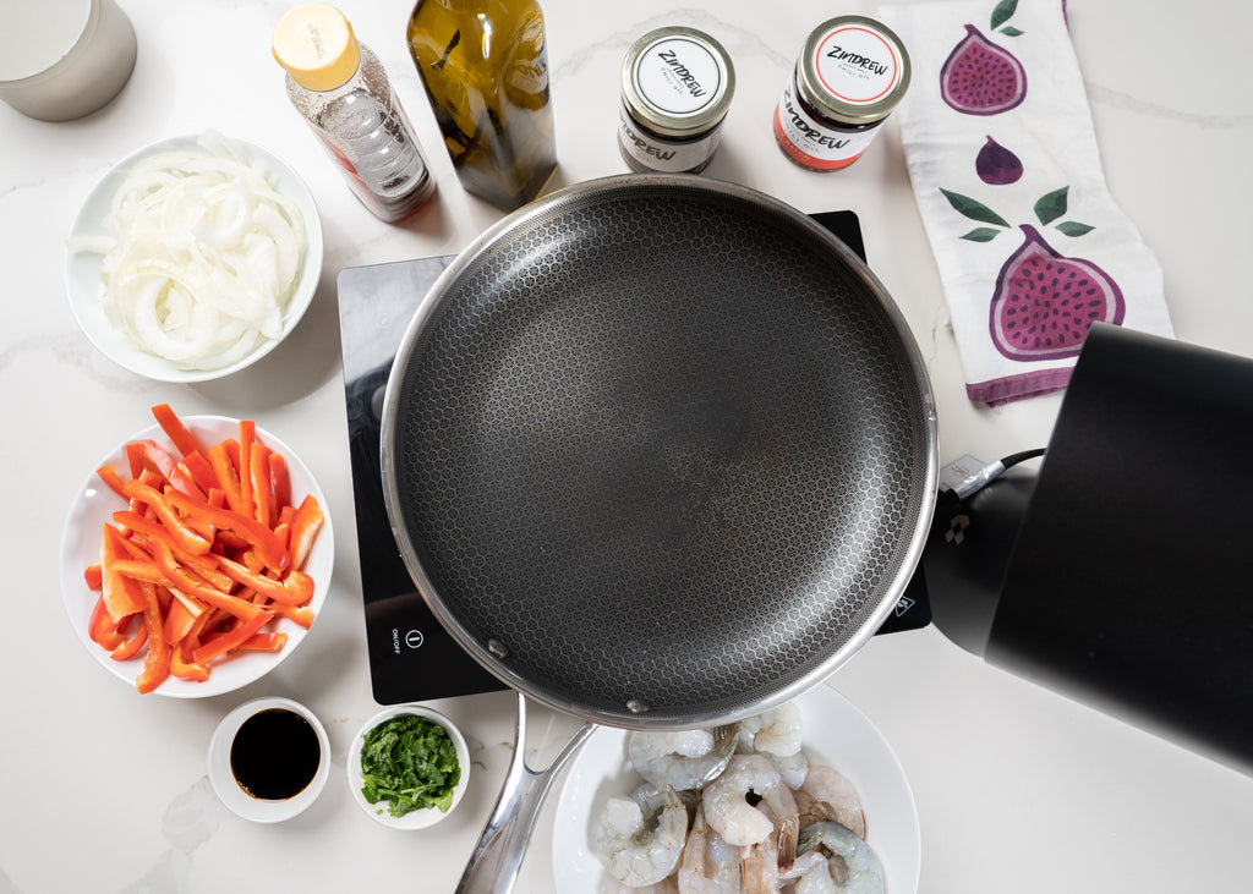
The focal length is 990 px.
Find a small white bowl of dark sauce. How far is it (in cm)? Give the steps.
Position in the image: (269, 758)
Endpoints: (239, 816), (300, 703)
Apparent size = √((300 - 239)² + (816 - 703)²) = 128 px
Physical size ≈ 8.1 cm
Distance = focal length · physical size / apparent size = 990 · 8.1 / 128 = 62.6 cm
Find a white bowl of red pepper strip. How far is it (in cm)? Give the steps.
Position in the image: (196, 558)
Endpoints: (133, 685), (258, 427)
Apparent size = √((258 - 133)² + (685 - 427)²) = 287 px
Physical size ≈ 17.7 cm
Distance = focal length · physical size / apparent size = 990 · 17.7 / 287 = 61.1 cm
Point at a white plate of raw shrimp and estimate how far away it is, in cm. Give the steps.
Position in the image: (819, 745)
Endpoints: (558, 812), (906, 780)
Apparent size = √((906 - 558)² + (812 - 780)²) = 349 px
Physical size ≈ 22.2 cm
Distance = focal length · physical size / apparent size = 990 · 22.2 / 349 = 63.0 cm
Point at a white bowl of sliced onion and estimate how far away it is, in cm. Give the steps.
Position in the image: (193, 257)
Endpoints: (81, 324), (306, 190)
Apparent size = √((306 - 81)² + (324 - 190)²) = 262 px
Physical size ≈ 16.5 cm
Distance = focal length · physical size / apparent size = 990 · 16.5 / 262 = 62.3 cm
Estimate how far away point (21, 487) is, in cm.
66.9
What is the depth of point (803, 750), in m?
0.645
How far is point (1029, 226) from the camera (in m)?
0.666
